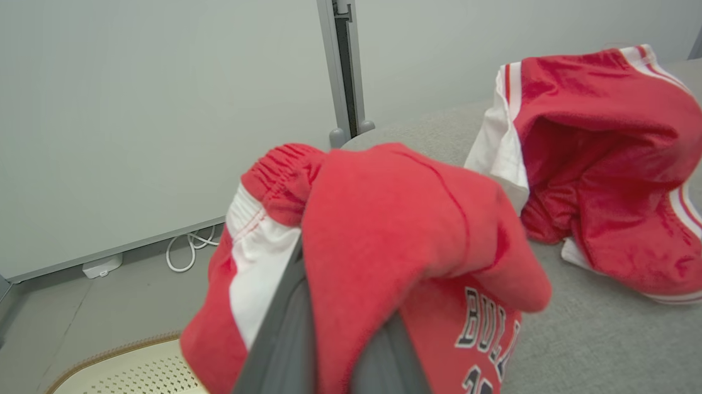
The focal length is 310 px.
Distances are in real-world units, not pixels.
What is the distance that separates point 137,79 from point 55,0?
0.168 m

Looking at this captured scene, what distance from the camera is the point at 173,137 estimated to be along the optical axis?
65.3cm

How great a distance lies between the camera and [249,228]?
98 mm

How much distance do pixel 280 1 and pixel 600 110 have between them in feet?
1.914

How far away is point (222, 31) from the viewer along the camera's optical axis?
1.884ft

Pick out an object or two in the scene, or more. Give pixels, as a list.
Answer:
- shorts [400,240]

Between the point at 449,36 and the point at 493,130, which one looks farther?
the point at 449,36

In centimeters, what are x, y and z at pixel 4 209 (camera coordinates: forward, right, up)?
(61.8, -78.4, -2.8)

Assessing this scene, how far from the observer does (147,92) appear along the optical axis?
1.936 ft

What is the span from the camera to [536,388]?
184 millimetres

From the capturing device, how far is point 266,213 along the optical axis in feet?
0.318

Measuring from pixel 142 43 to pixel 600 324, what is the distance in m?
0.747

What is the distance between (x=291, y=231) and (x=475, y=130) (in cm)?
38.4

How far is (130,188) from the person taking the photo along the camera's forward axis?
684 mm

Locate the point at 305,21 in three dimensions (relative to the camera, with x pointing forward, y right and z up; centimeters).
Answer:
(61.0, -9.4, 35.3)

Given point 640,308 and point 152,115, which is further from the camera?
point 152,115

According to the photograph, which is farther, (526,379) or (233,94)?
(233,94)

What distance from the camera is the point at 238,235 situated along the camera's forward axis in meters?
0.099
